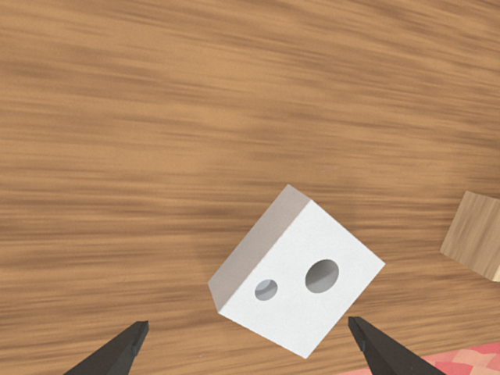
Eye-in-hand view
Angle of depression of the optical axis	65 deg
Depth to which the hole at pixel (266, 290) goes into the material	1.0cm
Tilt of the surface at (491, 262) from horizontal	90 deg
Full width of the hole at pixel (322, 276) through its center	2.3cm
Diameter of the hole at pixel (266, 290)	1.4cm
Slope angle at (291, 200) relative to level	90 deg
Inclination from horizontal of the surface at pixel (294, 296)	0 deg
